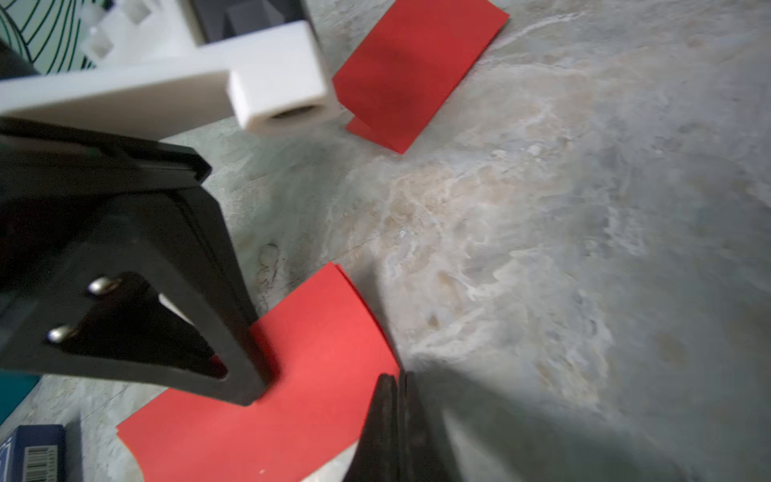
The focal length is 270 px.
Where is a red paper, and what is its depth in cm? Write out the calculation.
Pixel: (397, 79)
Opposite edges: (372, 29), (452, 90)
Size in the image = √((452 - 372)² + (90 - 29)²) = 101 px
True size ≈ 5.8 cm
Depth = focal length · true size / size in the image = 270 · 5.8 / 101 = 15.5 cm
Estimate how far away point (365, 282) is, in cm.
12.5
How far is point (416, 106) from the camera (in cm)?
16.3
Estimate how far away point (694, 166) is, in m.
0.096
